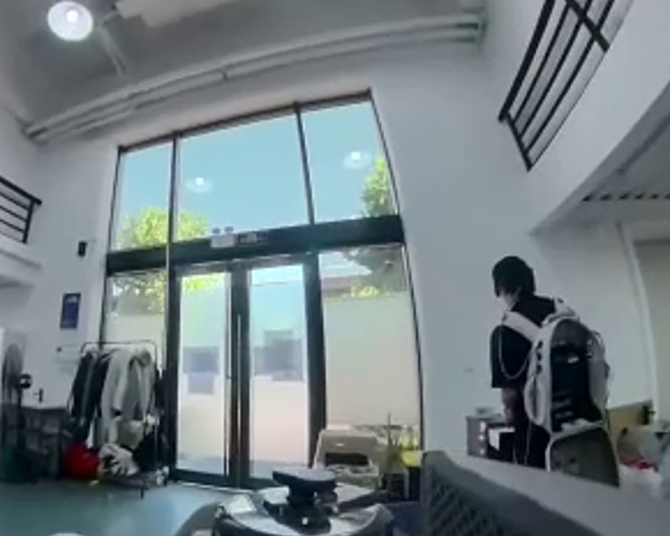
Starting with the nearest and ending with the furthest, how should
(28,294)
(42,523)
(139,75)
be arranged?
(42,523) < (28,294) < (139,75)

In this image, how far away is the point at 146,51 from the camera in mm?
4604

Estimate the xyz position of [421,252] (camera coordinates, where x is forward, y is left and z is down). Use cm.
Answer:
(407.6, -94.6, -16.4)

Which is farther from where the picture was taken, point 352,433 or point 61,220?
point 61,220

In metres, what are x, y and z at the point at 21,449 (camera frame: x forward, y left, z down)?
(2.757, 3.596, 2.300)

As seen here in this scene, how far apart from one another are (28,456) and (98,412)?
3.639ft

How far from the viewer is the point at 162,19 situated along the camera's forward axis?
12.703 ft

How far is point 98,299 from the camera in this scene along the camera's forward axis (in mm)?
4107

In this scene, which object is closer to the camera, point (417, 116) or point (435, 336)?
point (435, 336)

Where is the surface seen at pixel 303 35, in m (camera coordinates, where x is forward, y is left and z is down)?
(4.587, 0.214, -3.234)

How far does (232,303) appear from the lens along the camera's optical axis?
4.23 m

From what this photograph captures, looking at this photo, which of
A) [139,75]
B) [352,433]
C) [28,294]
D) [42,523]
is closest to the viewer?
[42,523]

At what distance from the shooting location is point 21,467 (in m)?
2.60

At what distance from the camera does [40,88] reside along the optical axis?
4316mm

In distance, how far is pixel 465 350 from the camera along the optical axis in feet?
12.43

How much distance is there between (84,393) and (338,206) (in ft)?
13.00

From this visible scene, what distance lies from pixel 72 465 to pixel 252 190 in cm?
438.2

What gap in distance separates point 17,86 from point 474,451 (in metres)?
7.96

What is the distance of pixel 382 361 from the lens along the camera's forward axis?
3989mm

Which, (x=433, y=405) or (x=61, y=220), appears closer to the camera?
(x=433, y=405)

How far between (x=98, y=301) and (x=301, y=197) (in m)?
3.19

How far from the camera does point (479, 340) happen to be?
12.504 ft

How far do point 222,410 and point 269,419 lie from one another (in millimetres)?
578
